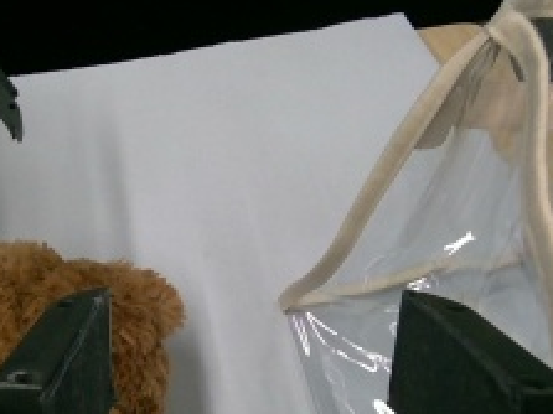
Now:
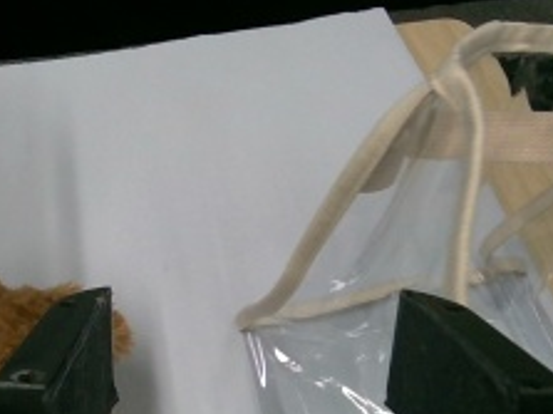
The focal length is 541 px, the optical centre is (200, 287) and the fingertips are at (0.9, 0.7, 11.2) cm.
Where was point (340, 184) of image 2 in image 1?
[396, 141]
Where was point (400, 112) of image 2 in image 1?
[455, 64]
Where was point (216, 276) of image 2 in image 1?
[256, 262]
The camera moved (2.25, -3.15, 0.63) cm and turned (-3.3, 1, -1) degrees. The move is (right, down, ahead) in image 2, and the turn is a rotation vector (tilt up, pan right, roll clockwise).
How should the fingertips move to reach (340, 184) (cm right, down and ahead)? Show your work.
In image 1: (396, 141)
Lens distortion: small
With the camera's turn undone = (396, 141) rotated by (3.3, -1, 1) degrees = (391, 111)
Shift in y = 111 - 184 = -73 px
Pixels from centre = 111 - 287 = -176 px
Depth = (focal length * move down - pixels from centre * move ahead) / shift = (541 * (-3.15) - (-176) * 0.63) / (-73) = (-1704.15 - (-110.88)) / (-73) = -1593.27 / (-73) = 21.8 cm
Right of the camera = (x - centre x) * depth / focal length = (340 - 200) * 21.8 / 541 = 5.6 cm
Down from the camera = (y - centre y) * depth / focal length = (184 - 287) * 21.8 / 541 = -4.2 cm
Offset = (right, down, depth) - fingertips = (5.6, -4.2, 21.8) - (0.9, 0.7, 11.2) = (4.7, -4.9, 10.6) cm
Between the fingers? no
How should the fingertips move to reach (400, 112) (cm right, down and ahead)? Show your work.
In image 1: (455, 64)
Lens distortion: small
With the camera's turn undone = (455, 64) rotated by (3.3, -1, 1) degrees = (454, 33)
Shift in y = 33 - 112 = -79 px
Pixels from centre = 33 - 287 = -254 px
Depth = (focal length * move down - pixels from centre * move ahead) / shift = (541 * (-3.15) - (-254) * 0.63) / (-79) = (-1704.15 - (-160.02)) / (-79) = -1544.13 / (-79) = 19.5 cm
Right of the camera = (x - centre x) * depth / focal length = (400 - 200) * 19.5 / 541 = 7.2 cm
Down from the camera = (y - centre y) * depth / focal length = (112 - 287) * 19.5 / 541 = -6.3 cm
Offset = (right, down, depth) - fingertips = (7.2, -6.3, 19.5) - (0.9, 0.7, 11.2) = (6.3, -7.0, 8.3) cm
Between the fingers? no
